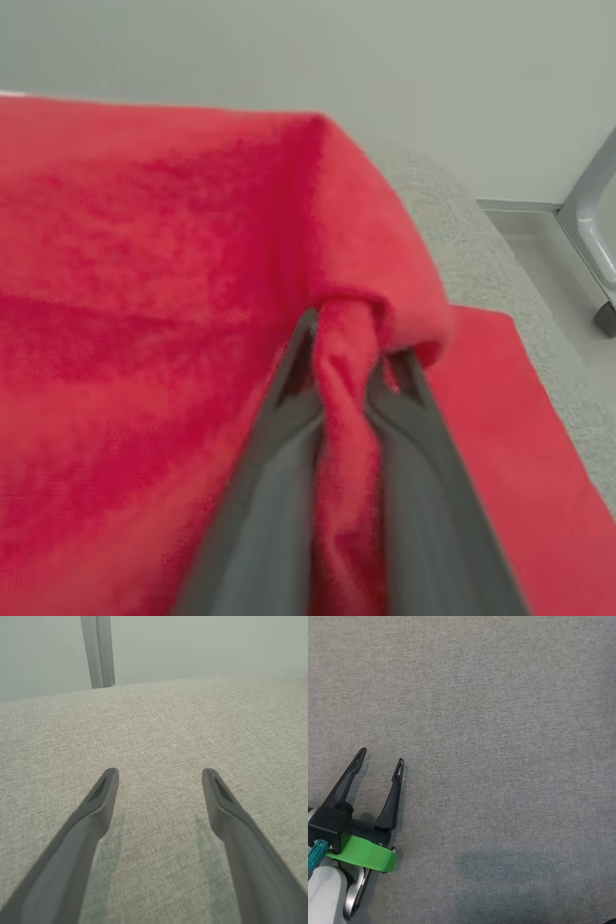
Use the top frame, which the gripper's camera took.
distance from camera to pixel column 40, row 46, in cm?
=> Approx. 52.2 centimetres.
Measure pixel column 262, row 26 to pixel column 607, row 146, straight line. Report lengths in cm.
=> Approx. 51.4 centimetres.
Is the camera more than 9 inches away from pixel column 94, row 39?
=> Yes.
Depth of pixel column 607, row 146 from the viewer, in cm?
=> Approx. 77.4 centimetres.
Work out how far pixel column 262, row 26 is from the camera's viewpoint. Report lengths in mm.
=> Approx. 542 millimetres.
